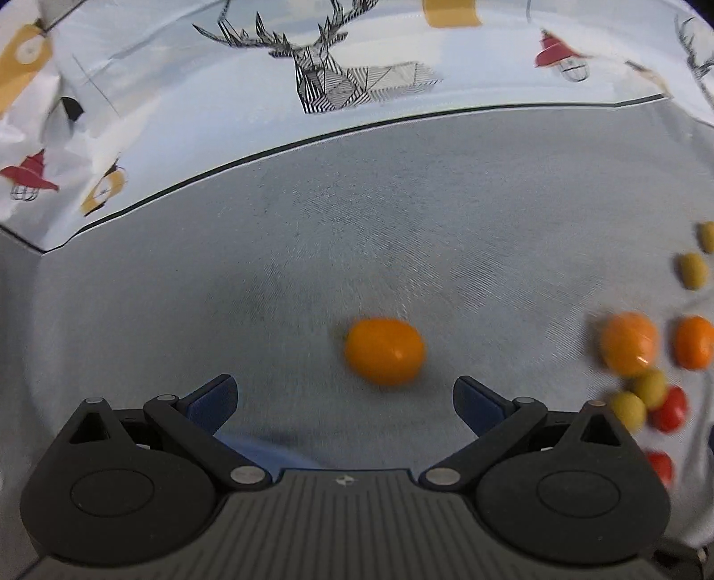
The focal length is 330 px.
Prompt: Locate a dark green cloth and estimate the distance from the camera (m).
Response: No dark green cloth visible.

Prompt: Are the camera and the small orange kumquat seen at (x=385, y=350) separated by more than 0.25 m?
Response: No.

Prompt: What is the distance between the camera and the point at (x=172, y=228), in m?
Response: 0.21

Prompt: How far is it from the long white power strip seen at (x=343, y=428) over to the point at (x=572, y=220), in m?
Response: Long white power strip not visible.

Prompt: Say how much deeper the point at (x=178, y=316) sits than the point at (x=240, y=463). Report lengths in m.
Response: 0.12

